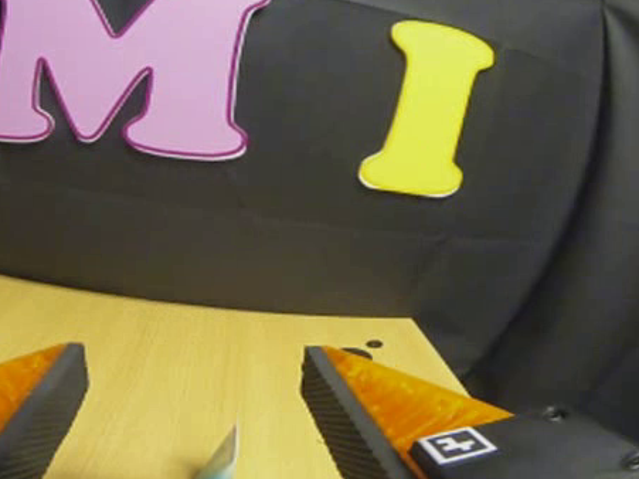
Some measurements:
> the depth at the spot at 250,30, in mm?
479
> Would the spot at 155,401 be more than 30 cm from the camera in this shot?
yes
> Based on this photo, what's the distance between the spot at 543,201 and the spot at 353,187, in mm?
416
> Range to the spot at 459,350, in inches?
33.5
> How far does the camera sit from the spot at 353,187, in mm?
614
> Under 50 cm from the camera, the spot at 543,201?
no
